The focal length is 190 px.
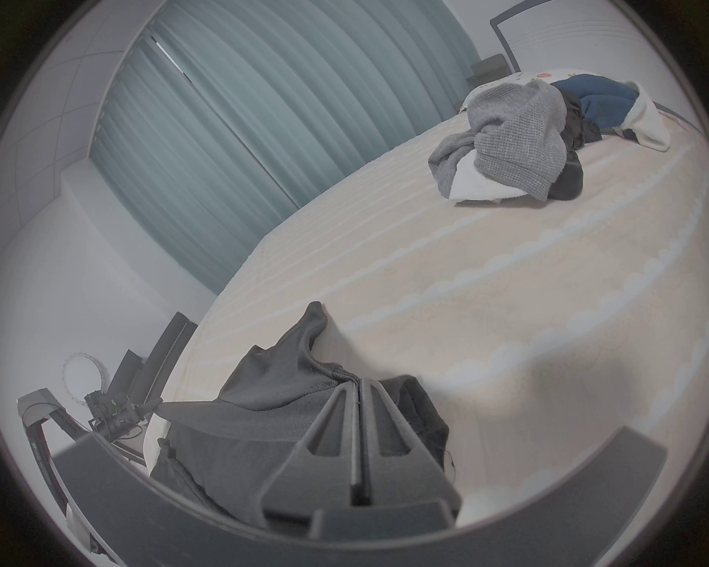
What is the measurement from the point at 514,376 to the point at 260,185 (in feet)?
5.428

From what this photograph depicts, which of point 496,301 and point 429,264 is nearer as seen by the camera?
point 496,301

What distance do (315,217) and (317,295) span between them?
1.587 ft

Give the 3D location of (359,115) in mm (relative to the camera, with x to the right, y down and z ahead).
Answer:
(34, -1055, 961)

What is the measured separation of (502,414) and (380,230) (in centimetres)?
27.5

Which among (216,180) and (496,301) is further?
(216,180)

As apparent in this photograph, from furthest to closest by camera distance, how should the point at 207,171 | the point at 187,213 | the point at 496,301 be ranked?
the point at 187,213, the point at 207,171, the point at 496,301

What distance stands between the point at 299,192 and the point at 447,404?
1.493 m

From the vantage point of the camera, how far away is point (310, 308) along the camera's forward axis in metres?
0.238

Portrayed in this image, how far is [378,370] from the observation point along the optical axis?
5.70 inches

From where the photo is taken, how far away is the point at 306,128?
1012 millimetres

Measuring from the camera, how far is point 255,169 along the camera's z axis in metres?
1.199

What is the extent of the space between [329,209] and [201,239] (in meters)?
1.789

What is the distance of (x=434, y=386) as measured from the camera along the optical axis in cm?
11.3

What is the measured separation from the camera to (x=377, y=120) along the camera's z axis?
0.978 m

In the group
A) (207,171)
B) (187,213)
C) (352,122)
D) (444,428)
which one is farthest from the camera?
(187,213)

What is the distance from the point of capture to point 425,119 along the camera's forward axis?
95.5cm

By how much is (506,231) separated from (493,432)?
0.564 feet

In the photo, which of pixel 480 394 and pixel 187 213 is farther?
pixel 187 213

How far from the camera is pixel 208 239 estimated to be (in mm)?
1616

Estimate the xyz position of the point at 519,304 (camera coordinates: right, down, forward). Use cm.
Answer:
(11.8, 1.5, 11.0)

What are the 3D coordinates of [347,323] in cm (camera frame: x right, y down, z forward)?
(-0.7, 4.2, 20.3)

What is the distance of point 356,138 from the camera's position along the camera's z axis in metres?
1.057
